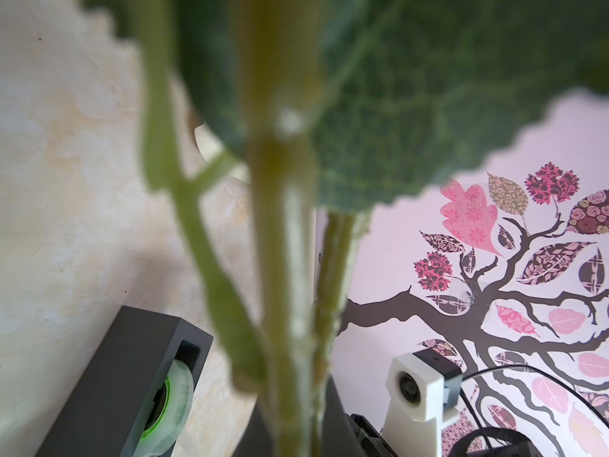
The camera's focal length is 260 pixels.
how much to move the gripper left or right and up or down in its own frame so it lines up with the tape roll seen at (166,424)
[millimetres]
Move the gripper 74 millimetres left and 80 millimetres down.
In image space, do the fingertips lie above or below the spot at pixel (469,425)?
The fingertips appear above the spot at pixel (469,425) in the image.
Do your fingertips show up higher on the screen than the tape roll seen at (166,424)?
Yes.
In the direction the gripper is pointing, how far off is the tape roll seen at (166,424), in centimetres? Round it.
The tape roll seen at (166,424): 2 centimetres.
